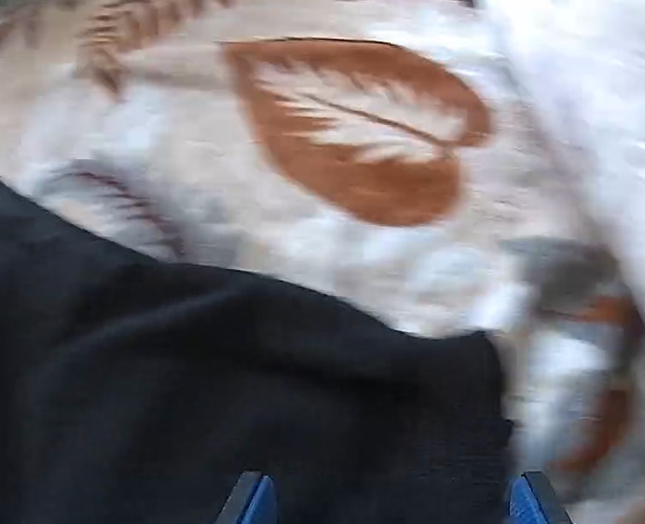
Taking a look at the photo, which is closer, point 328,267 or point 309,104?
point 328,267

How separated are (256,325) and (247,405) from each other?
1.12 inches

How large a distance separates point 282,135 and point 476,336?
0.453 ft

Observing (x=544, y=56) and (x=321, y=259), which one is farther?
(x=321, y=259)

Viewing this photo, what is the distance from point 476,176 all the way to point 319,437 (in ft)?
0.435

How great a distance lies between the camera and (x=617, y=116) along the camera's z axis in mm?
125

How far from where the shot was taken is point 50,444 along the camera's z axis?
18.9 centimetres

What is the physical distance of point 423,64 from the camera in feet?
0.872

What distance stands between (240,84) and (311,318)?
156mm

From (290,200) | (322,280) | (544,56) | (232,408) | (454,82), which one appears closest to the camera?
(544,56)

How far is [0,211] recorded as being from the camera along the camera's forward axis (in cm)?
23.7

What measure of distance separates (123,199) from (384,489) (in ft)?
0.605

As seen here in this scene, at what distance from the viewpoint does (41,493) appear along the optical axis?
18.0 centimetres

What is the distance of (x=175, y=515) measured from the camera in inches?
6.61

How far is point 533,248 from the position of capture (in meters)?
0.204

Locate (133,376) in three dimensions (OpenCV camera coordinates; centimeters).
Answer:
(-7.5, 4.2, 19.5)

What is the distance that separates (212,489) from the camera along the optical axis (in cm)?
17.0

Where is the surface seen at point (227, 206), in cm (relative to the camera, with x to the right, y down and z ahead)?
(-4.3, -2.5, 23.5)

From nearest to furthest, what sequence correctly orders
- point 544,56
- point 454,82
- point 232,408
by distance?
point 544,56, point 232,408, point 454,82

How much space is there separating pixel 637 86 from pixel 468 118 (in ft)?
0.429

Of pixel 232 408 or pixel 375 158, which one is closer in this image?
pixel 232 408

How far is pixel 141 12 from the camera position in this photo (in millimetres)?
338

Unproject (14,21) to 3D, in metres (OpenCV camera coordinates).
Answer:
(-0.282, -0.227, 0.385)
